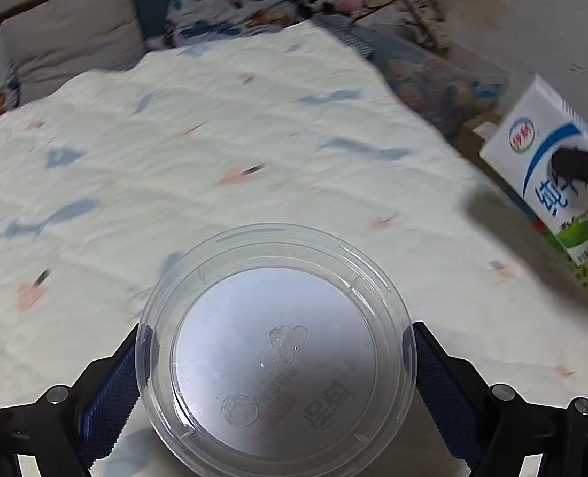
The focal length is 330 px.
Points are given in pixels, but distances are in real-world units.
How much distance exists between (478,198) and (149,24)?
1.48 meters

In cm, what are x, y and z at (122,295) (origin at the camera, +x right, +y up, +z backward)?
(-10.3, -3.4, -17.7)

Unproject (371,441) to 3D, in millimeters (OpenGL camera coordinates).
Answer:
(27, -69, -94)

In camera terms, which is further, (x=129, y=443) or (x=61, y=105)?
(x=61, y=105)

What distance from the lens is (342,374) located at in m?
0.10

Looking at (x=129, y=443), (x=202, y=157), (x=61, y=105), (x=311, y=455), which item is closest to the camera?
(x=311, y=455)

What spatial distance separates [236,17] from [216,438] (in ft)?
4.92

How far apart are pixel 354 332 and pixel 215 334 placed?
0.157 feet

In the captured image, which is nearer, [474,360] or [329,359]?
[329,359]

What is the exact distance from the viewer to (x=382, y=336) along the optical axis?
110 mm

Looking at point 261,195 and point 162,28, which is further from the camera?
point 162,28

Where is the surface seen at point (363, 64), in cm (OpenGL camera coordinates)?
(9.8, 23.7, -39.9)

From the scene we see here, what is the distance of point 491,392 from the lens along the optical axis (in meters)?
0.07

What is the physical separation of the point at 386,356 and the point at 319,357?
2.4 cm

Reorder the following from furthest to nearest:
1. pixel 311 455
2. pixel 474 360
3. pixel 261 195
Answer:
pixel 261 195, pixel 474 360, pixel 311 455

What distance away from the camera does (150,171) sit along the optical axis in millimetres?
250

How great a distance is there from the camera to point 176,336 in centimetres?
10.4

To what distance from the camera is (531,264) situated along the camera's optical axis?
0.22 m

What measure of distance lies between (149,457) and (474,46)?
1.31 metres

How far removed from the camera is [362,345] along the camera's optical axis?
108mm

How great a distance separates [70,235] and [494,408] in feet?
0.84

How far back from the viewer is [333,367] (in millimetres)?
105

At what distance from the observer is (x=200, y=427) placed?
93 millimetres
